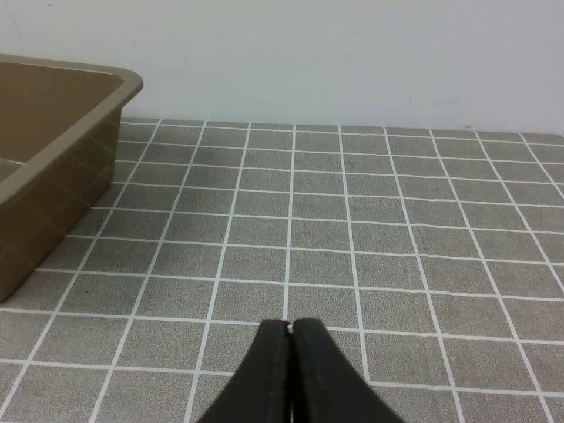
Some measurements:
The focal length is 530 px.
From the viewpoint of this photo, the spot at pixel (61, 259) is 379 millimeters away.
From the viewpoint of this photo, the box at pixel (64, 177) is 346 millimeters away.
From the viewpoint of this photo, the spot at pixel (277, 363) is 92 millimeters away.
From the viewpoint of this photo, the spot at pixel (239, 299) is 347 millimeters away.
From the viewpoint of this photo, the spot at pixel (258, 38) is 525 millimeters away.
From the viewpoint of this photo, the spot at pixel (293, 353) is 97 millimeters away.
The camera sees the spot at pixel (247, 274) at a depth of 368 millimeters.
